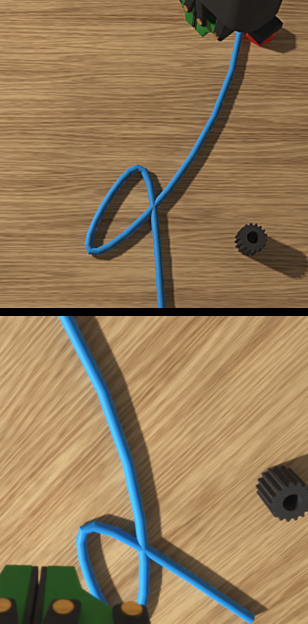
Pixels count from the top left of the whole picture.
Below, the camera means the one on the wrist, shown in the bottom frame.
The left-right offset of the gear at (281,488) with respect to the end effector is 12.0 cm to the right.
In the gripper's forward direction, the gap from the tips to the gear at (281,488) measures 13.5 cm.
